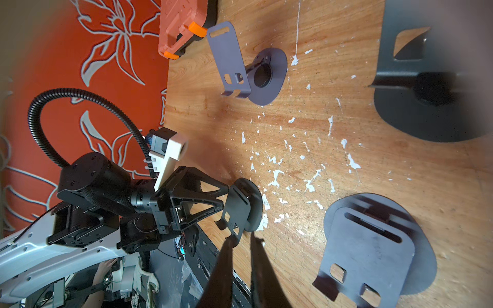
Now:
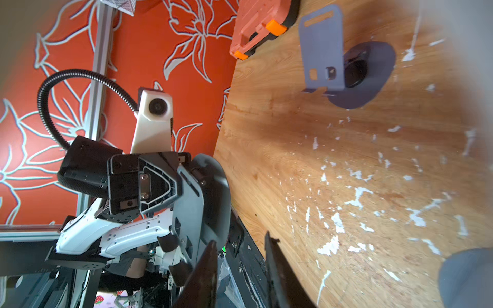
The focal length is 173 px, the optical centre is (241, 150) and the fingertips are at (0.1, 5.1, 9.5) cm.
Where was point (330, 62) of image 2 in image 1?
[236, 69]
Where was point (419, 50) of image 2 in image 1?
[300, 57]
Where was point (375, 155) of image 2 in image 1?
[283, 142]
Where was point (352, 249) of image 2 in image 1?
[276, 221]
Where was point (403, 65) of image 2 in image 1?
[292, 69]
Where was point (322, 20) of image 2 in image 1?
[223, 33]
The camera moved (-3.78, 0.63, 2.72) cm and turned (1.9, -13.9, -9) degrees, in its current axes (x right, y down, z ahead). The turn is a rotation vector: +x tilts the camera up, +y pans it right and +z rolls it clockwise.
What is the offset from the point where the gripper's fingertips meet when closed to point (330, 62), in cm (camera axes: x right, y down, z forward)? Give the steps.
Same point in image 1: (236, 69)
Lens distortion: small
With the camera's turn undone = (236, 69) rotated by (-1.9, 13.9, 9) degrees = (291, 77)
Shift in x = 291 − 330 = -39 px
Pixels from centre = 291 − 241 = 50 px
Depth = (focal length × move right − pixels from centre × move ahead) ÷ shift = (173 × (-3.78) − 50 × 2.72) ÷ (-39) = (-653.94 − 136) ÷ (-39) = -789.94 ÷ (-39) = 20.3 cm
Right of the camera ≈ 10.5 cm
Down from the camera ≈ -9.6 cm
Offset = (right, down, depth) − fingertips = (10.5, -9.6, 20.3) − (0.1, 5.1, 9.5) = (10.4, -14.7, 10.8) cm
Between the fingers? no
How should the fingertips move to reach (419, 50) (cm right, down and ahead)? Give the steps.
Same point in image 1: (300, 57)
Lens distortion: small
With the camera's turn undone = (300, 57) rotated by (-1.9, 13.9, 9) degrees = (366, 67)
Shift in x = 366 − 419 = -53 px
Pixels from centre = 366 − 241 = 125 px
Depth = (focal length × move right − pixels from centre × move ahead) ÷ shift = (173 × (-3.78) − 125 × 2.72) ÷ (-53) = (-653.94 − 340) ÷ (-53) = -993.94 ÷ (-53) = 18.8 cm
Right of the camera ≈ 19.5 cm
Down from the camera ≈ -10.1 cm
Offset = (right, down, depth) − fingertips = (19.5, -10.1, 18.8) − (0.1, 5.1, 9.5) = (19.4, -15.2, 9.3) cm
Between the fingers? no
